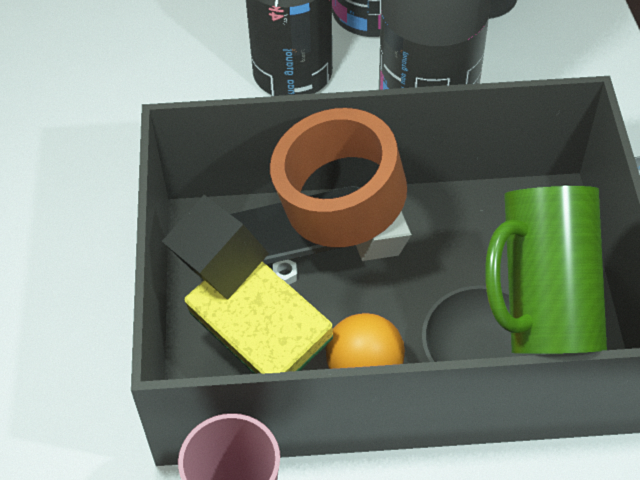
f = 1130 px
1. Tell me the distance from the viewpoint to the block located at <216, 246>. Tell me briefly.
Somewhere near 0.812m.
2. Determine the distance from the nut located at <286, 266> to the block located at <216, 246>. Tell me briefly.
0.143m or so.
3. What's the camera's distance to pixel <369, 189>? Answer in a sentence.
Pixel <369, 189> sits about 0.829m away.
